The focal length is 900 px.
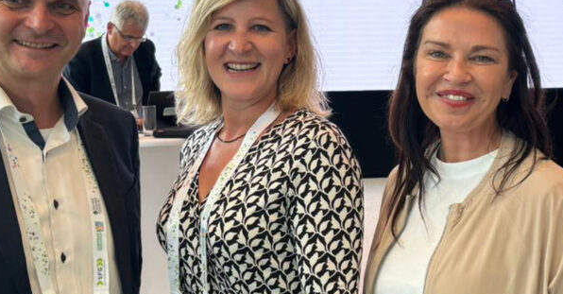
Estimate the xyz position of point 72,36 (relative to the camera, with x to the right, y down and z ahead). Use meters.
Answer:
(-0.37, -0.20, 1.67)

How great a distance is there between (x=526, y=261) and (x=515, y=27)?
1.52 feet

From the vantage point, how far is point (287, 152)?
1.65m

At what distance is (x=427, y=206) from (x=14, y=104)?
2.53ft

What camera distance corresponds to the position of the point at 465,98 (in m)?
1.64

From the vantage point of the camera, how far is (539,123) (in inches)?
67.4

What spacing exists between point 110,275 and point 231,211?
0.25 meters

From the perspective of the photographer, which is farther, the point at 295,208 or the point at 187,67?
the point at 187,67

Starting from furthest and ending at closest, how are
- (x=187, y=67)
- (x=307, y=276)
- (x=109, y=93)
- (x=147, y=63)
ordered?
(x=147, y=63) > (x=109, y=93) > (x=187, y=67) > (x=307, y=276)

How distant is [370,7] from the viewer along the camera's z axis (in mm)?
8980

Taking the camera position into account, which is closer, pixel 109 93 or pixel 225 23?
pixel 225 23

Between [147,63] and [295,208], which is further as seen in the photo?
[147,63]

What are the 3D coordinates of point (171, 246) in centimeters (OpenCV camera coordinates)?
(-21, 19, 177)

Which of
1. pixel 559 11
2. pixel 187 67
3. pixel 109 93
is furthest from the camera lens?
pixel 559 11

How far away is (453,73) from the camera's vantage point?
1.64m

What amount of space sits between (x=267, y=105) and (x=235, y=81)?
0.31 feet

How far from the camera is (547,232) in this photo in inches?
59.8

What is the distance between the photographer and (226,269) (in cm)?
165

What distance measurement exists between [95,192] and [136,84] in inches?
140

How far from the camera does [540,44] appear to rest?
29.6 ft

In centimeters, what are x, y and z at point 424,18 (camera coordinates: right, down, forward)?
(28, -25, 175)

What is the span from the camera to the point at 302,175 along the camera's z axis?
1619 mm

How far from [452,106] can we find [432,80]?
70 mm
